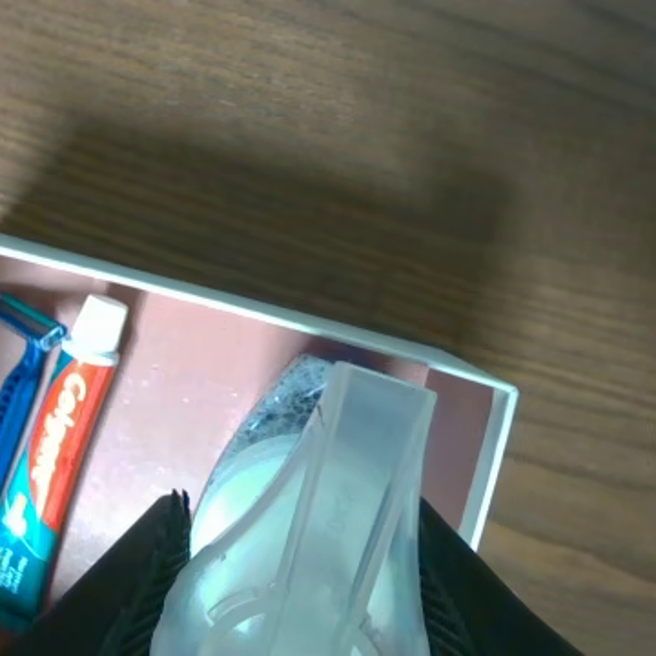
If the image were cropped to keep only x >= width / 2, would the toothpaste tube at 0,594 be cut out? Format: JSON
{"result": "yes"}
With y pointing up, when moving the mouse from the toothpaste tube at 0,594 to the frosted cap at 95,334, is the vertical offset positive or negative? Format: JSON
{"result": "positive"}
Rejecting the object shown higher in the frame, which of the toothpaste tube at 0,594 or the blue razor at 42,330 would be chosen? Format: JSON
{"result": "the toothpaste tube"}
